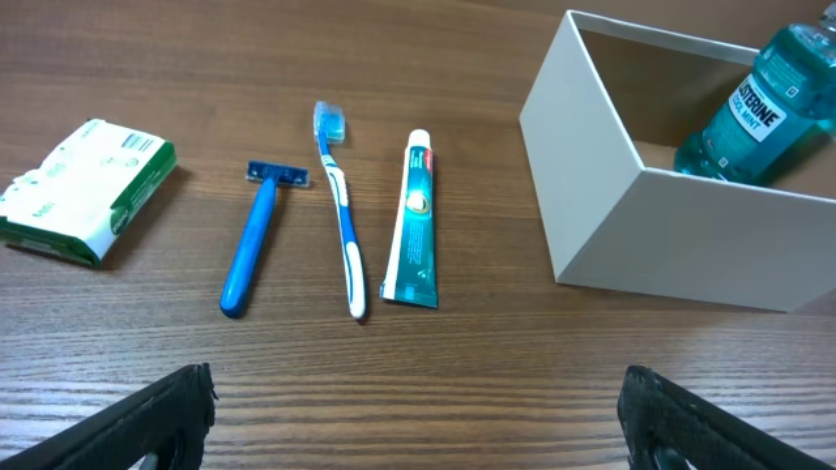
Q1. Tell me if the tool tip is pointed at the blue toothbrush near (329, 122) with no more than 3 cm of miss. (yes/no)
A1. no

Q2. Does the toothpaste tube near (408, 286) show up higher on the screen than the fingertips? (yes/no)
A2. Yes.

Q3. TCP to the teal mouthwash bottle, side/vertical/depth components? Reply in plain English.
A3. Approximately 25.1 cm to the right, 3.0 cm up and 23.2 cm forward.

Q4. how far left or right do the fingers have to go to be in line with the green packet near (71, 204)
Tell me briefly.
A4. Around 18.6 cm to the left.

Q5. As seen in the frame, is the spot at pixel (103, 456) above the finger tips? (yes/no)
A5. No.

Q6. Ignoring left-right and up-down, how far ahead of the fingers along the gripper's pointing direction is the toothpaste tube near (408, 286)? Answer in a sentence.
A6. It's 14.3 cm.

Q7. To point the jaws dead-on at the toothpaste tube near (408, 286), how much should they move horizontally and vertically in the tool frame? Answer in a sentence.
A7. The alignment correction needed for the toothpaste tube near (408, 286) in the gripper frame is 0.6 cm to the left and 6.6 cm down.

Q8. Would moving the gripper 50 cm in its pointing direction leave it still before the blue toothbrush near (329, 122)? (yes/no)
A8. no

